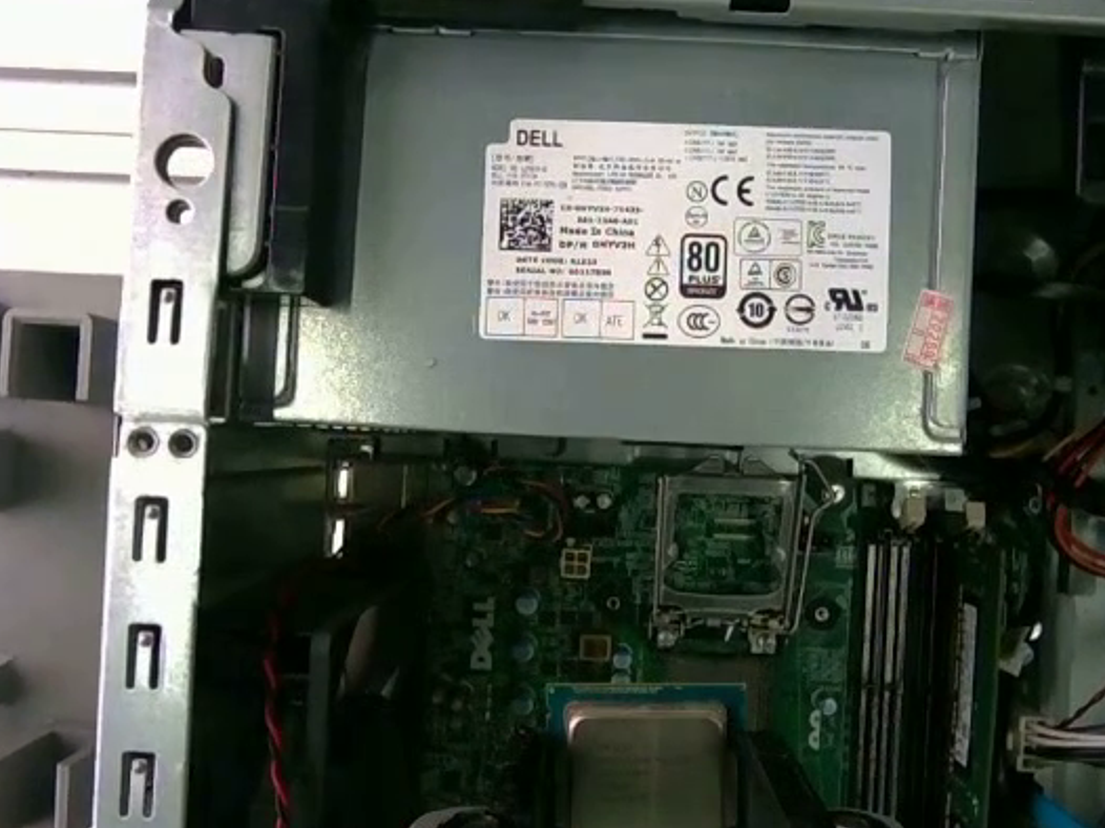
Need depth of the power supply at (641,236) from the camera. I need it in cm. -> 15.8
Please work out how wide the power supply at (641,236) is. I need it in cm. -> 7.8
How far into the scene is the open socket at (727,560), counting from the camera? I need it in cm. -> 29.9
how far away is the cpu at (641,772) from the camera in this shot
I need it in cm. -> 15.3
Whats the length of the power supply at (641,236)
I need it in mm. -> 118
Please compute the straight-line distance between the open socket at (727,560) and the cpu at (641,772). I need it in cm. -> 15.2
